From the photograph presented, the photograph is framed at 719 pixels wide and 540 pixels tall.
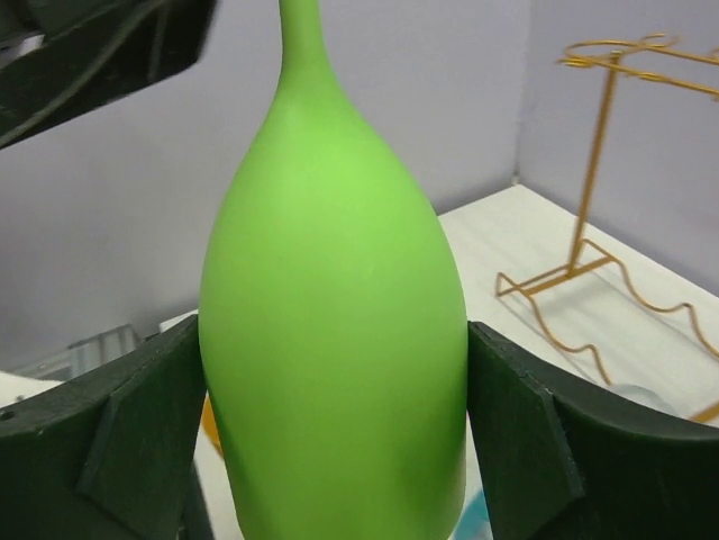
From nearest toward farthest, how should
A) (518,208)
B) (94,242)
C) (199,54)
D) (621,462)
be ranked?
(621,462), (199,54), (94,242), (518,208)

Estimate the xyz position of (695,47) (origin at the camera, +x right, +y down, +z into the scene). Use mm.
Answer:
(401, -265, 586)

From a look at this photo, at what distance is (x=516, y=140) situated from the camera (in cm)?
92.2

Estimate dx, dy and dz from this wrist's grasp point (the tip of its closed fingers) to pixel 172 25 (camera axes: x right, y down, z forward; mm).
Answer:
(-66, -114, 39)

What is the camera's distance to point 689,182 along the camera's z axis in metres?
0.661

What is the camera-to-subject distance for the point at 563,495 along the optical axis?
0.080 metres

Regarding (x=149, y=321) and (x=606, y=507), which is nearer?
(x=606, y=507)

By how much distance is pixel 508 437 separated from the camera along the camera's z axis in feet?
0.348

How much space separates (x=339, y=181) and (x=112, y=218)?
642 mm

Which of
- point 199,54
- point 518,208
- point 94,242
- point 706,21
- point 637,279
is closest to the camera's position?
point 199,54

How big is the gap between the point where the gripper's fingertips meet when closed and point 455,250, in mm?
687

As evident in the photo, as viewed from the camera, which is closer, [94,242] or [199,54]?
[199,54]

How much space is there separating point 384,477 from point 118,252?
2.205 ft

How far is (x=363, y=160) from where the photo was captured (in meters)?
0.106

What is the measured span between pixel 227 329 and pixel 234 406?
0.018 metres

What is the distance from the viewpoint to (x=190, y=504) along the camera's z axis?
51.1 cm

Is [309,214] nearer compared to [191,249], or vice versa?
[309,214]

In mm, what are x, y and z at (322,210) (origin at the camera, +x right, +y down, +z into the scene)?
(-7, -12, 99)

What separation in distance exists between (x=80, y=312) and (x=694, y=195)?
2.863ft

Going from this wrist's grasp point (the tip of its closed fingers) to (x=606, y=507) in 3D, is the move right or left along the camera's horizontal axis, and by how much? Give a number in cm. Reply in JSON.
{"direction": "right", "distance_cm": 4.2}

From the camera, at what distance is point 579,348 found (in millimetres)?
627

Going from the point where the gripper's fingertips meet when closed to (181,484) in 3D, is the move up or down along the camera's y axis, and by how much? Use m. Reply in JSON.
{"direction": "down", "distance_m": 0.034}

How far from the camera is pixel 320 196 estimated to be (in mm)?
100

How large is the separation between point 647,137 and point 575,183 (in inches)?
6.23

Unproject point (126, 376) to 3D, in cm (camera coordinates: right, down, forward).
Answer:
(-4.6, 2.1, 9.5)

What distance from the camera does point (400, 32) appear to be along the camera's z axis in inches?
27.69

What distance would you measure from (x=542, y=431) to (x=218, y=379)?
7.0 cm
